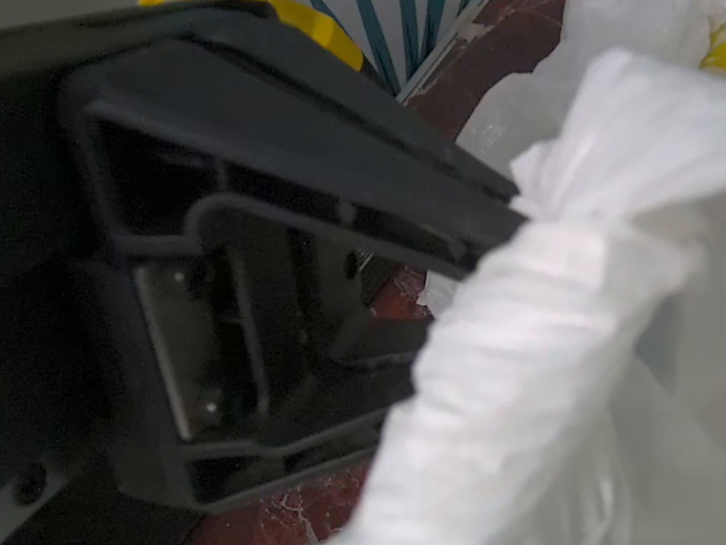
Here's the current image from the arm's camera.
Q1. Does the point at [173, 143] sit beyond the 200 millimetres mark from the camera?
A1. No.

Q2. Between the point at [173, 143] and the point at [176, 418], what's the distance? Use a full sentence.
A2. Measured in 3D, the distance from the point at [173, 143] to the point at [176, 418] is 38 millimetres.

Q3. Are the camera and the point at [135, 363] separated by more than 48 millimetres?
A3. Yes.

Q4. Report the depth value at the point at [238, 475]. Use a full sentence.
A4. The point at [238, 475] is at a depth of 114 millimetres.

Q5. Distance of the point at [100, 215] from the lens? Use a full sentence.
A5. The range from the camera to the point at [100, 215] is 94 millimetres.

